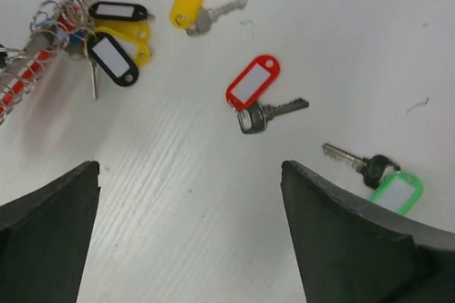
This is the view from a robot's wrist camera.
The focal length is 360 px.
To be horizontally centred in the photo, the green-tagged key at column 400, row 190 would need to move left.
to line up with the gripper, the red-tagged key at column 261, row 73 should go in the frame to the left.
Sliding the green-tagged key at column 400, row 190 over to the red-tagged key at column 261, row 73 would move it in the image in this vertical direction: up.
